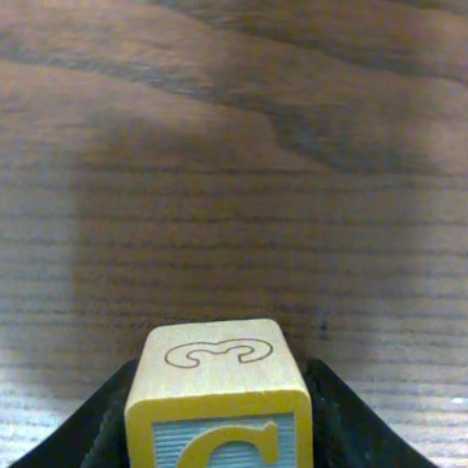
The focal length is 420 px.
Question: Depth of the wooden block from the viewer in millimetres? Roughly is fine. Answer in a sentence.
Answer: Seen from the camera, the wooden block lies at a depth of 67 mm.

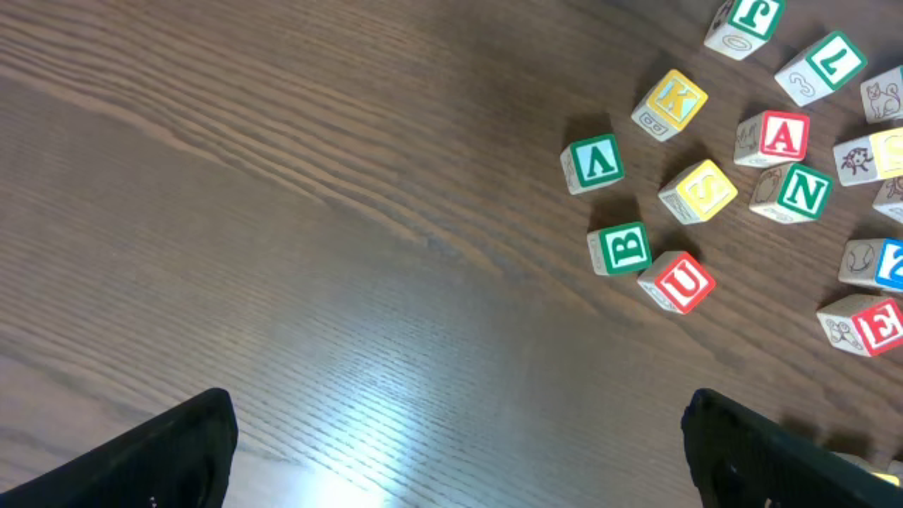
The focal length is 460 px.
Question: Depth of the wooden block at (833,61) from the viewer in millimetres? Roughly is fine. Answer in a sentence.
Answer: Seen from the camera, the wooden block at (833,61) lies at a depth of 294 mm.

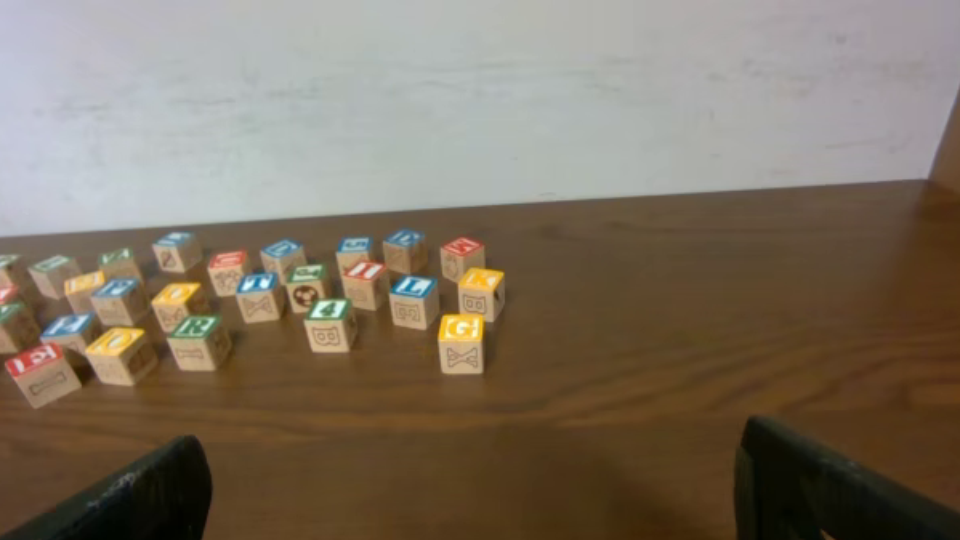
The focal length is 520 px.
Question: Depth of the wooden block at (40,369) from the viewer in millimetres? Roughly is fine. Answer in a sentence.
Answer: Seen from the camera, the wooden block at (40,369) lies at a depth of 354 mm.

